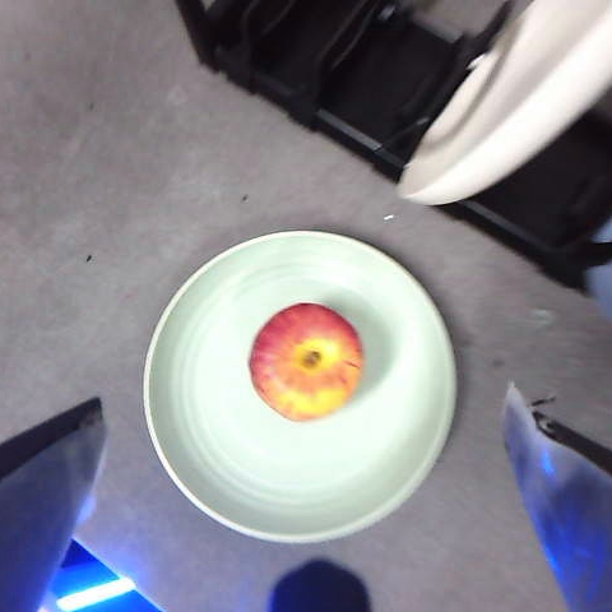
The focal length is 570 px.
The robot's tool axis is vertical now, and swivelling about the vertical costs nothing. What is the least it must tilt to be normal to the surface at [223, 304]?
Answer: about 30 deg
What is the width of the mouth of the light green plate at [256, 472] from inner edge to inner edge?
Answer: about 19 centimetres
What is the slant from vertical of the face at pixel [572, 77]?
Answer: about 42 deg
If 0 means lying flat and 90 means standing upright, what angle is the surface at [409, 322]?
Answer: about 38 deg
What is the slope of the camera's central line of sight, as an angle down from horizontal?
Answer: about 77 deg
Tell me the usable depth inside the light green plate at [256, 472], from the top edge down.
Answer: about 2 centimetres
